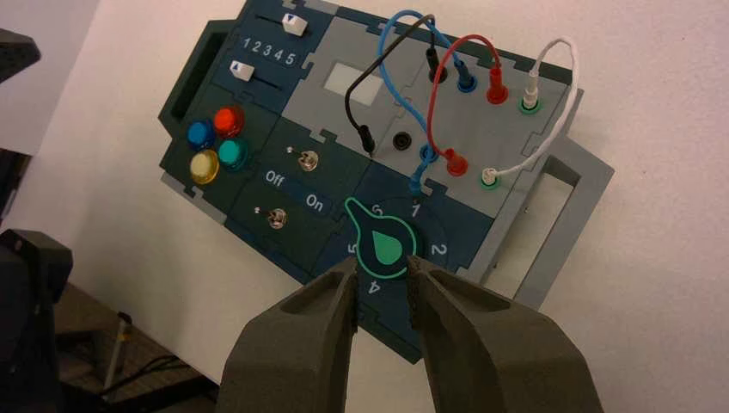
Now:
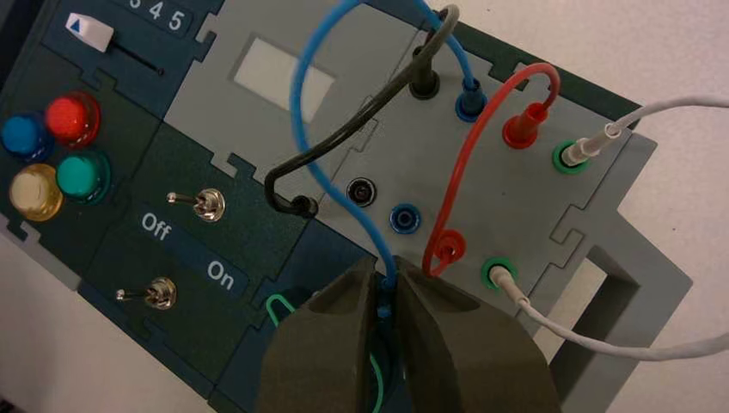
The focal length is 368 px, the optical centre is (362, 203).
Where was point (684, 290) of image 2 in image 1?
[610, 175]
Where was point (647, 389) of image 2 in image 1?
[638, 297]
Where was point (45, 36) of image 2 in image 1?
[213, 78]
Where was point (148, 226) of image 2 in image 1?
[269, 179]
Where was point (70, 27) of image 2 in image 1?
[232, 68]
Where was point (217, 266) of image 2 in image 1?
[312, 197]
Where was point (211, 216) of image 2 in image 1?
[309, 166]
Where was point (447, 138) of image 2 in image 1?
[453, 104]
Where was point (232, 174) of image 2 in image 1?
[323, 141]
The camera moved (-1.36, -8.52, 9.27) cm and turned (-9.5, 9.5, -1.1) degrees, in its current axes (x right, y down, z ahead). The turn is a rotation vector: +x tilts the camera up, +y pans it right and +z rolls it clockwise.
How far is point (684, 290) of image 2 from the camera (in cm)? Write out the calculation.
In image 1: (610, 175)
Lens distortion: small
Without the rotation = (610, 175) rotated by (9.5, -9.5, 1.1) degrees = (535, 122)
Disparity in y = 122 - 290 = -168 px
Pixels from centre = 122 - 203 = -81 px
Depth = (focal length * move down - pixels from centre * move ahead) / disparity = (368 * (-8.52) - (-81) * 9.27) / (-168) = (-3135.36 - (-750.87)) / (-168) = -2384.49 / (-168) = 14.2 cm
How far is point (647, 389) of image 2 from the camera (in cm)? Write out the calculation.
In image 1: (638, 297)
Lens distortion: small
Without the rotation = (638, 297) rotated by (9.5, -9.5, 1.1) degrees = (546, 232)
Disparity in y = 232 - 389 = -157 px
Pixels from centre = 232 - 203 = 29 px
Depth = (focal length * move down - pixels from centre * move ahead) / disparity = (368 * (-8.52) - 29 * 9.27) / (-157) = (-3135.36 - 268.83) / (-157) = -3404.19 / (-157) = 21.7 cm
